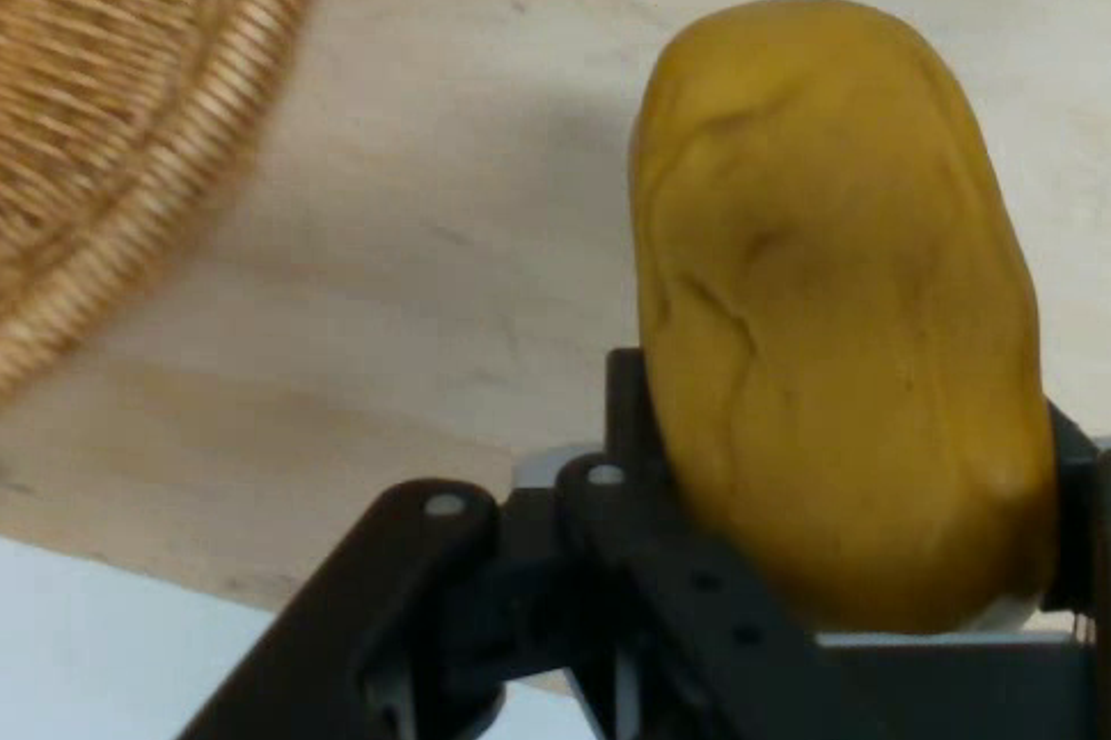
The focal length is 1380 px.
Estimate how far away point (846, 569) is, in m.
0.146
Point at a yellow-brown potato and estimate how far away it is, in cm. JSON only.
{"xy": [841, 319], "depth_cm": 15.3}
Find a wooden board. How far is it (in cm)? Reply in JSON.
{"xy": [470, 239], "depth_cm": 29.1}
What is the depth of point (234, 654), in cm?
28.3
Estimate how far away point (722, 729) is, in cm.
10.0
